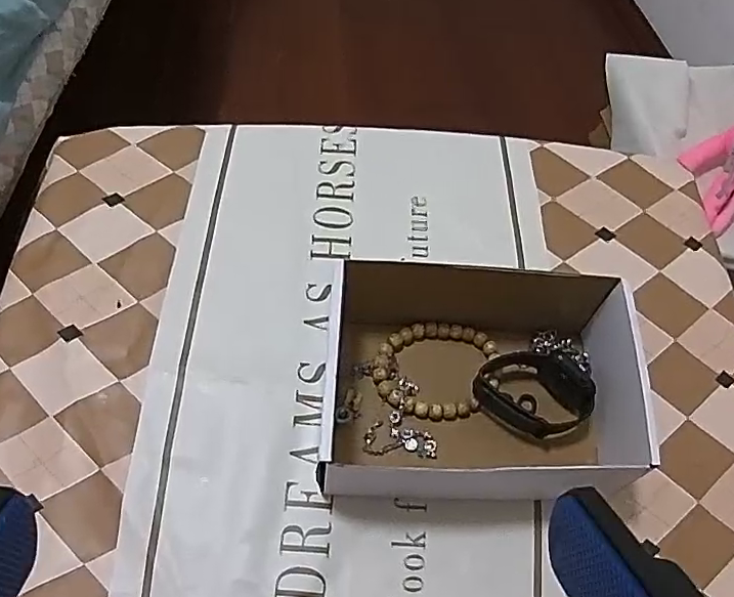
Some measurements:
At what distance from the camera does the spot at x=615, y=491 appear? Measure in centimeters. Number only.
35.1
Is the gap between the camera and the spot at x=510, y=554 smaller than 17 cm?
no
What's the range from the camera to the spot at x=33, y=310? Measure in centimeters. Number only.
39.7
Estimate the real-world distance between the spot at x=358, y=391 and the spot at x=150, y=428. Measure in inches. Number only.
5.1
